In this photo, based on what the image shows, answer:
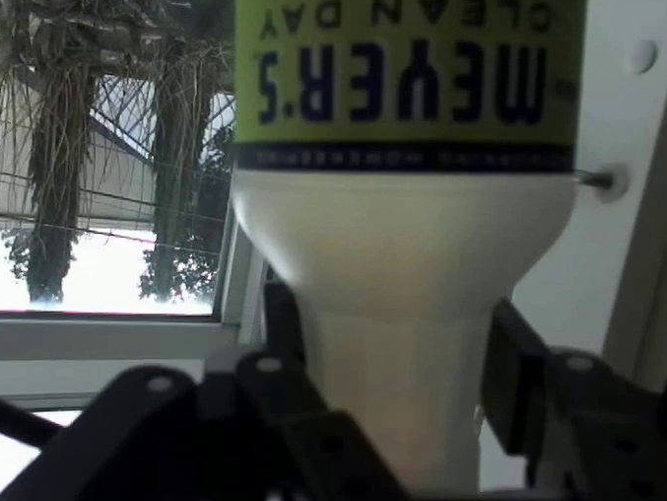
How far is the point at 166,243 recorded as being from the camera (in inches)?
22.23

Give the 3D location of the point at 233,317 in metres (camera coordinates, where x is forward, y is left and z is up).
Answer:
(0.587, 0.083, -0.055)

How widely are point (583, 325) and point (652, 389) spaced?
3.7 centimetres

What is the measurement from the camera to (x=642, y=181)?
301 millimetres

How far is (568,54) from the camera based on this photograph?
0.13 metres

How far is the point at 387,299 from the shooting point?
13.2cm

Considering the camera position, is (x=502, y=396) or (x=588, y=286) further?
(x=588, y=286)

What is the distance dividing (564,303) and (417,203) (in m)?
0.23

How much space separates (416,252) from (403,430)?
0.04 metres

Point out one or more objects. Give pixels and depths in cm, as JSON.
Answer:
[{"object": "spray bottle", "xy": [413, 88], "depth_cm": 11.7}]

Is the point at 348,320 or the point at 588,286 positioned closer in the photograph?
the point at 348,320

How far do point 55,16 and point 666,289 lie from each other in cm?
42.0

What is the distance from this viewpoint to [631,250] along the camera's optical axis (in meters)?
0.30

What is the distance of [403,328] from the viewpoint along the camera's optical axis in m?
0.14

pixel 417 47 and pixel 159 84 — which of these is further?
pixel 159 84

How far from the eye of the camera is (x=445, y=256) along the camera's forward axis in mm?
127

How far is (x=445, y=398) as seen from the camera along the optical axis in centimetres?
14.2

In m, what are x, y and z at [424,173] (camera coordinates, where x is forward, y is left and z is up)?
(0.120, -0.014, 0.013)
